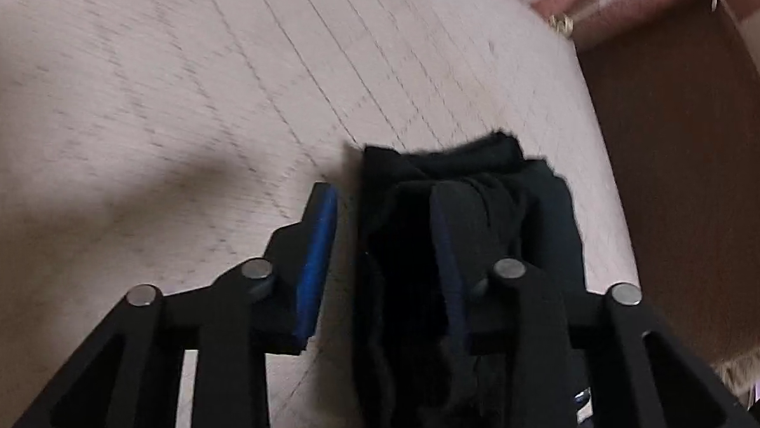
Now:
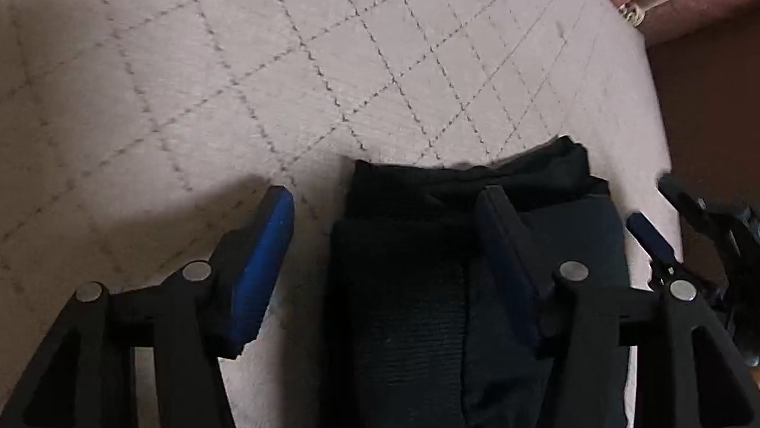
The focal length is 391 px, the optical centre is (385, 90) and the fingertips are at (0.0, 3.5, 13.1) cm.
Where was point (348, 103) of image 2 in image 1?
[341, 110]
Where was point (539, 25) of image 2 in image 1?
[474, 43]
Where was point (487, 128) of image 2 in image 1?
[437, 125]
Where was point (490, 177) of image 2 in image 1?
[445, 160]
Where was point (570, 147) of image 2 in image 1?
[503, 138]
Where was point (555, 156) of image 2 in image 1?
[490, 145]
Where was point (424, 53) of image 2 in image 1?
[387, 73]
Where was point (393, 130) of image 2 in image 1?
[372, 127]
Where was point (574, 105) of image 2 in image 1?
[507, 107]
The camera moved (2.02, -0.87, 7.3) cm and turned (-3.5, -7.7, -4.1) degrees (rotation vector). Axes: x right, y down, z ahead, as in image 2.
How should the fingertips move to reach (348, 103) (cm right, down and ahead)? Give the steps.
In image 1: (341, 110)
Lens distortion: small
Corrected for the turn = (341, 110) rotated by (3.5, 7.7, 4.1) degrees = (393, 85)
Shift in x = 393 − 348 = 45 px
Pixels from centre = 393 − 385 = 8 px
Depth = (focal length × move right − pixels from centre × move ahead) ÷ shift = (391 × 2.02 − 8 × 7.3) ÷ 45 = (789.82 − 58.4) ÷ 45 = 731.42 ÷ 45 = 16.3 cm
Right of the camera = (x − centre x) × depth ÷ focal length = (348 − 385) × 16.3 ÷ 391 = -1.5 cm
Down from the camera = (y − centre y) × depth ÷ focal length = (103 − 90) × 16.3 ÷ 391 = 0.5 cm
From the fingertips = (right, down, depth) − fingertips = (-1.5, 0.5, 16.3) − (0.0, 3.5, 13.1) = (-1.5, -3.0, 3.2) cm
Would the fingertips close on that exact spot? no
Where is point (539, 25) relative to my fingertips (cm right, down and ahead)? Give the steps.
In image 1: (474, 43)
Lens distortion: small
Corrected for the turn = (474, 43) rotated by (3.5, 7.7, 4.1) degrees = (537, 25)
Shift in x = 537 − 539 = -2 px, too small to triangulate
Depth by eye ≈ 29.7 cm
Right of the camera ≈ 12.5 cm
Down from the camera ≈ -5.2 cm
From the fingertips = (right, down, depth) − fingertips = (12.5, -5.2, 29.7) − (0.0, 3.5, 13.1) = (12.5, -8.7, 16.6) cm
Would the fingertips close on that exact spot? no
